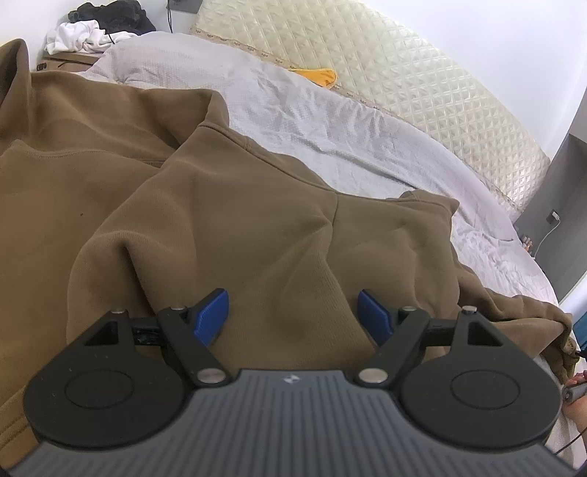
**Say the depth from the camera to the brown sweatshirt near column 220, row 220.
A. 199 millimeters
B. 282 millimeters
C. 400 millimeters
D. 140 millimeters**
A

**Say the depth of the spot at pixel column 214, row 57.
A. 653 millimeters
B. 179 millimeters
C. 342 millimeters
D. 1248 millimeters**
A

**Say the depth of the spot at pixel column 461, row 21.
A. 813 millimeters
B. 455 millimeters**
A

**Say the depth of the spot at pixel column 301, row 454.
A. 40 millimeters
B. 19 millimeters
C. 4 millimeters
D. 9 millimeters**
A

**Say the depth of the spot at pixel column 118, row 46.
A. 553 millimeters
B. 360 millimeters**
A

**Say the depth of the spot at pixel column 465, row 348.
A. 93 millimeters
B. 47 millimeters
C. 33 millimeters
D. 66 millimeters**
D

